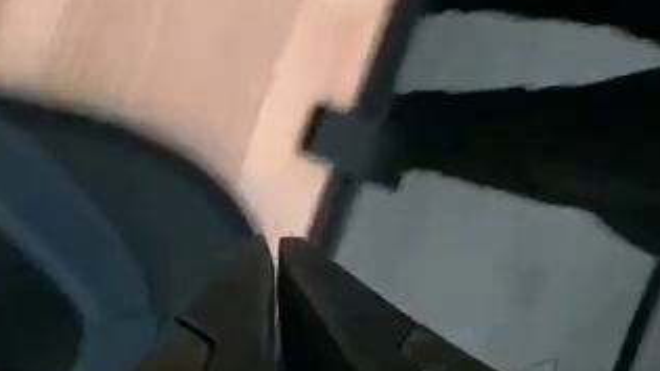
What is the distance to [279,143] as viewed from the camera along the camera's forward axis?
0.302 metres

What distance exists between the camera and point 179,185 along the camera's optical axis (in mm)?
253

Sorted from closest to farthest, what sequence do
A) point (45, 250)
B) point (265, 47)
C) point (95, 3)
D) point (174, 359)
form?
point (174, 359)
point (45, 250)
point (95, 3)
point (265, 47)

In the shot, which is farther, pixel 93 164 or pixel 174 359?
pixel 93 164

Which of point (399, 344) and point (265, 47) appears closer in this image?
point (399, 344)

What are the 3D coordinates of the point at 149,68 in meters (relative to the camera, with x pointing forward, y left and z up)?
(0.260, 0.071, 0.046)

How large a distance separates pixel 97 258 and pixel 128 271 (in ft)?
0.047

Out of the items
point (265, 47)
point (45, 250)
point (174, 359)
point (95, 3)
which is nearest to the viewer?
point (174, 359)

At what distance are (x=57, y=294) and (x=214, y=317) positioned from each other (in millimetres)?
163

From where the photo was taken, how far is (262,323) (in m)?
0.076

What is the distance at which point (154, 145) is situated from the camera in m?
0.249

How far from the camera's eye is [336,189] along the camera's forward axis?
318 mm

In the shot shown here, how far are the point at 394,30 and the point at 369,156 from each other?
0.061 metres

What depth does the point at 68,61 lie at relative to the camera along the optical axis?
240 millimetres

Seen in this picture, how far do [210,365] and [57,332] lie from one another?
7.07 inches

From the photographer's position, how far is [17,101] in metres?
0.216

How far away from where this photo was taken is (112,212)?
233 millimetres

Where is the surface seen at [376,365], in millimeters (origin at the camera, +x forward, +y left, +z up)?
(69, -4, -17)

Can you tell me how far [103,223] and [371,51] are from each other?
15.7cm

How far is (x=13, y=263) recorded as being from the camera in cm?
21.1

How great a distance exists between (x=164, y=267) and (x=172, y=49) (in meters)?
0.086

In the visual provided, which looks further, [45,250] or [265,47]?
[265,47]

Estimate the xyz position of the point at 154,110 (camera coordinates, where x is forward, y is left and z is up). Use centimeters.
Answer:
(26.4, 7.0, 3.0)
